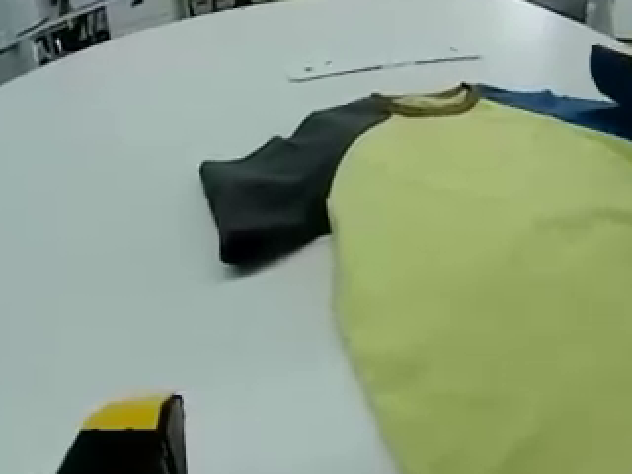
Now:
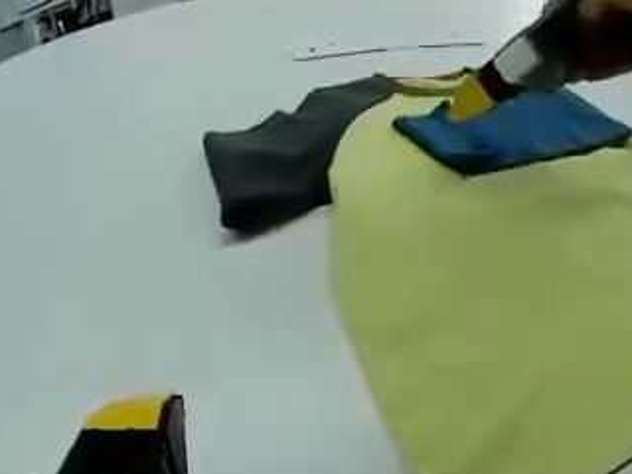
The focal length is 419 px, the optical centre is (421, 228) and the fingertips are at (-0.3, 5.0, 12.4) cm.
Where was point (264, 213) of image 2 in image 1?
[263, 246]
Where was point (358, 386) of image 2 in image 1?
[363, 418]
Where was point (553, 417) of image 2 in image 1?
[560, 446]
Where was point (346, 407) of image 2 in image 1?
[350, 439]
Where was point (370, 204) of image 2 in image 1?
[372, 231]
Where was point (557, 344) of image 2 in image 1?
[562, 371]
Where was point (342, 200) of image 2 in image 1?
[342, 229]
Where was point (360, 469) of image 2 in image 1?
out of view
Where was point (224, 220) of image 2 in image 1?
[222, 254]
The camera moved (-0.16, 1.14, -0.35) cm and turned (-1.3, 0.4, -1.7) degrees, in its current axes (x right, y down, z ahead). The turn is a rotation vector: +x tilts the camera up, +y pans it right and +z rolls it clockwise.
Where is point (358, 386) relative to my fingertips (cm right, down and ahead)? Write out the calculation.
Same point in image 1: (363, 418)
Lens distortion: too large to triangulate
Depth by eye ~ 19.8 cm
Right of the camera ~ -3.2 cm
Down from the camera ~ 7.9 cm
From the fingertips = (right, down, depth) - fingertips = (-3.2, 7.9, 19.8) - (-0.3, 5.0, 12.4) = (-2.9, 2.9, 7.4) cm
Between the fingers? no
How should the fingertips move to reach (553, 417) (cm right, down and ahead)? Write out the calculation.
Same point in image 1: (560, 446)
Lens distortion: too large to triangulate
Depth by eye ~ 18.9 cm
Right of the camera ~ 6.7 cm
Down from the camera ~ 9.6 cm
From the fingertips = (right, down, depth) - fingertips = (6.7, 9.6, 18.9) - (-0.3, 5.0, 12.4) = (7.0, 4.6, 6.5) cm
Between the fingers? no
